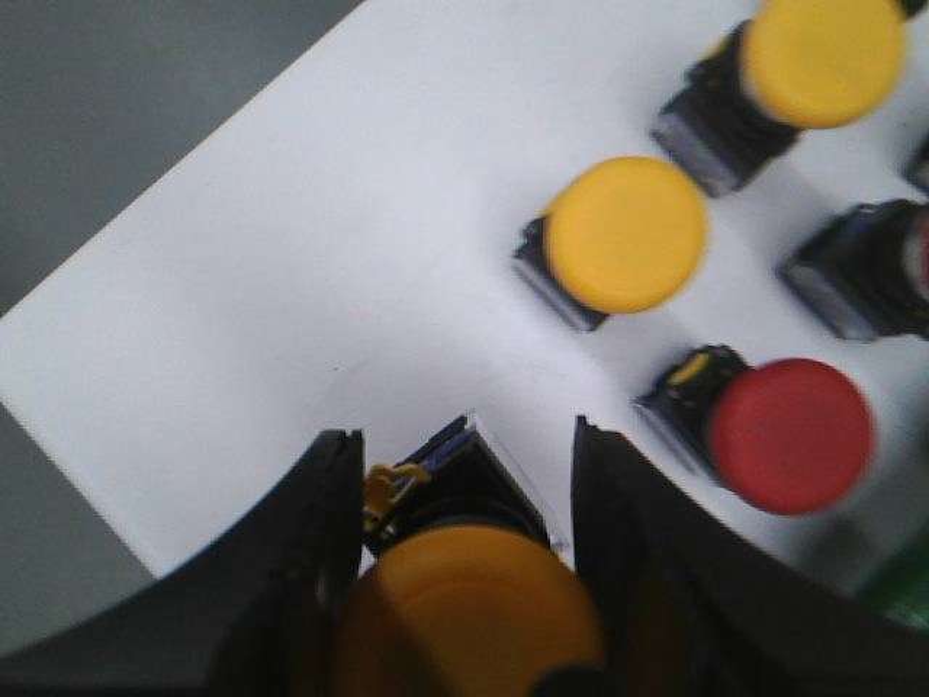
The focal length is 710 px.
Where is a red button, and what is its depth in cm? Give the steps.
Pixel: (791, 427)
Edges: (716, 462), (869, 411)
Size in pixels = √((869 - 716)² + (462 - 411)²) = 161 px
Real size ≈ 3.7 cm
Depth = focal length × real size / size in pixels = 710 × 3.7 / 161 = 16.3 cm
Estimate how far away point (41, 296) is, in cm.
23.9
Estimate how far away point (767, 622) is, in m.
0.066
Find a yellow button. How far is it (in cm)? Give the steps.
Pixel: (627, 225)
Edges: (568, 292), (684, 176)
Size in pixels = √((684 - 568)² + (292 - 176)²) = 164 px
Real size ≈ 3.9 cm
Depth = focal length × real size / size in pixels = 710 × 3.9 / 164 = 16.9 cm
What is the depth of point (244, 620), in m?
0.066
